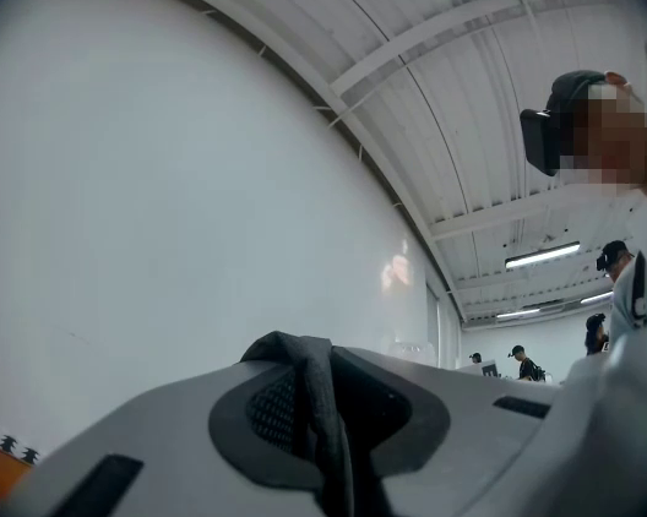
which is deeper point [400, 234] or point [240, 275]
point [400, 234]
Depth reading at point [427, 222]?
7.3 feet
Farther one, point [465, 306] or point [376, 168]?
point [465, 306]
How far back from the lens is point [347, 343]?
2.8 feet
So how far away from us is point [326, 300] in this picture?
2.7 feet
How far do you reckon point [347, 343] is from point [465, 306]?
17.9 feet
If you measured straight from point [376, 168] to point [326, 300] with a ruler, what would you get?
4.7 feet
